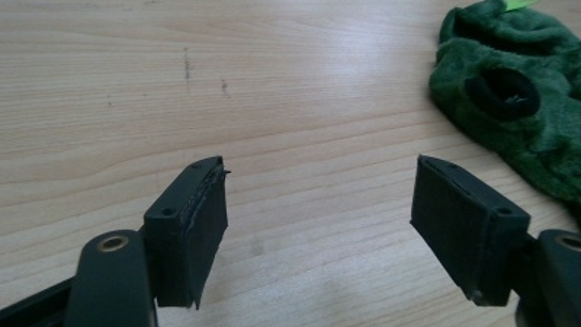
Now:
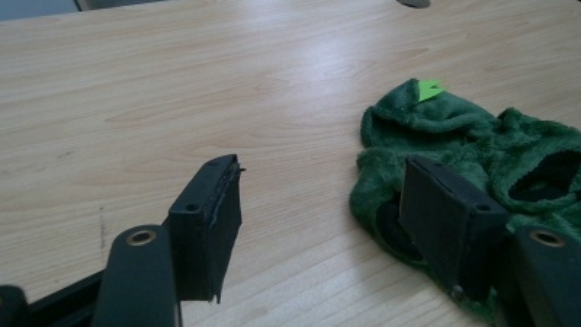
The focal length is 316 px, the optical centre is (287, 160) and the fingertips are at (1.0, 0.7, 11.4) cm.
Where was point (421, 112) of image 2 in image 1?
[507, 21]
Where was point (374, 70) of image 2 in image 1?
out of view
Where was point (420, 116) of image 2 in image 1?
[505, 25]
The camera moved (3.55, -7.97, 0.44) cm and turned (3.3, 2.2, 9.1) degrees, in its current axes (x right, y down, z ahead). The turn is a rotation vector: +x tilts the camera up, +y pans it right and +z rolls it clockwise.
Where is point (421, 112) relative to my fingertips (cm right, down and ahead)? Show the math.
In image 1: (507, 21)
Lens distortion: small
Without the rotation = (507, 21) rotated by (-3.3, -2.2, -9.1) degrees = (462, 15)
Parallax in y = 15 - 112 = -97 px
Pixels from centre = 15 - 160 = -145 px
Depth = (focal length × move down - pixels from centre × move ahead) / parallax = (316 × (-7.97) - (-145) × 0.44) / (-97) = (-2518.52 - (-63.8)) / (-97) = -2454.72 / (-97) = 25.3 cm
Right of the camera = (x - centre x) × depth / focal length = (421 - 287) × 25.3 / 316 = 10.7 cm
Down from the camera = (y - centre y) × depth / focal length = (112 - 160) × 25.3 / 316 = -3.8 cm
From the fingertips = (right, down, depth) - fingertips = (10.7, -3.8, 25.3) - (1.0, 0.7, 11.4) = (9.7, -4.5, 13.9) cm
Between the fingers? no
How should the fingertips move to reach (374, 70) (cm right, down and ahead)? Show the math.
In image 1: out of view, so can't triangulate
Estimated depth ≈ 31.5 cm
Right of the camera = (x - centre x) × depth / focal length = (374 - 287) × 31.5 / 316 = 8.7 cm
Down from the camera = (y - centre y) × depth / focal length = (70 - 160) × 31.5 / 316 = -9.0 cm
From the fingertips = (right, down, depth) - fingertips = (8.7, -9.0, 31.5) - (1.0, 0.7, 11.4) = (7.7, -9.7, 20.1) cm
Between the fingers? no
